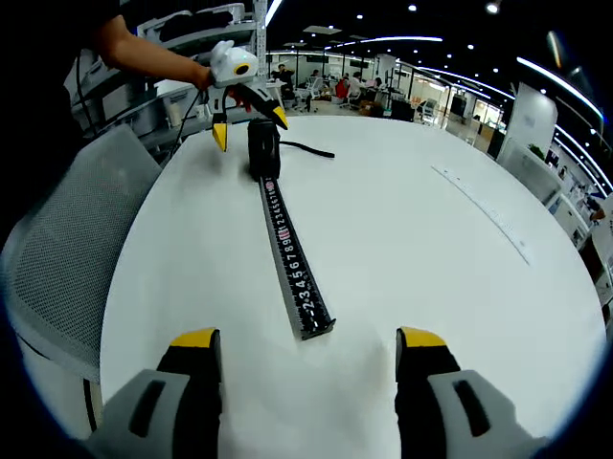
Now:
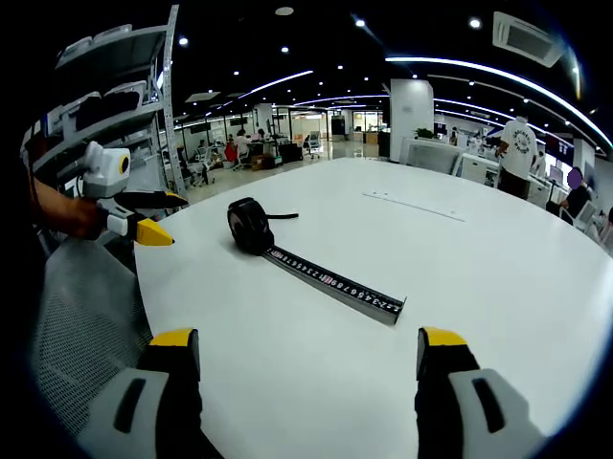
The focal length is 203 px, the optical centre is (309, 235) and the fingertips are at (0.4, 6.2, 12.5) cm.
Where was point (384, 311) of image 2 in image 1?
[299, 315]
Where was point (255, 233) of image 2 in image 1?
[262, 155]
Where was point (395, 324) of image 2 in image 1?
[303, 341]
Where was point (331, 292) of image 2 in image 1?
[275, 250]
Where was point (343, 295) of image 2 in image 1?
[280, 262]
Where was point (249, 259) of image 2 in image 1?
[246, 181]
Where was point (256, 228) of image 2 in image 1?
[266, 149]
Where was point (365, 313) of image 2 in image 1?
[284, 298]
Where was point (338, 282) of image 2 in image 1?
[290, 244]
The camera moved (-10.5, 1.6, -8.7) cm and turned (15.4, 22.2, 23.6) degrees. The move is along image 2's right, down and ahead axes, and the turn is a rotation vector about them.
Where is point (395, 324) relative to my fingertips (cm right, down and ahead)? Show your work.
In image 1: (303, 341)
Lens distortion: too large to triangulate
Depth ≈ 19.5 cm
Right of the camera ≈ 9.4 cm
Down from the camera ≈ 9.9 cm
From the fingertips = (right, down, depth) - fingertips = (9.4, 9.9, 19.5) - (0.4, 6.2, 12.5) = (9.0, 3.7, 7.0) cm
Between the fingers? no
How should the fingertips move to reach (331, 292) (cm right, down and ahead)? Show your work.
In image 1: (275, 250)
Lens distortion: small
Without the rotation = (275, 250) rotated by (-15.4, -22.2, -23.6) degrees = (204, 348)
Disparity in x = 204 - 331 = -127 px
Pixels from centre = 204 - 309 = -105 px
Depth = (focal length · move right - pixels from centre · move ahead) / disparity = (203 · (-10.5) - (-105) · (-8.7)) / (-127) = (-2131.5 - 913.5) / (-127) = -3045 / (-127) = 24.0 cm
Right of the camera ≈ 2.7 cm
Down from the camera ≈ 6.9 cm
From the fingertips = (right, down, depth) - fingertips = (2.7, 6.9, 24.0) - (0.4, 6.2, 12.5) = (2.3, 0.7, 11.5) cm
Between the fingers? no
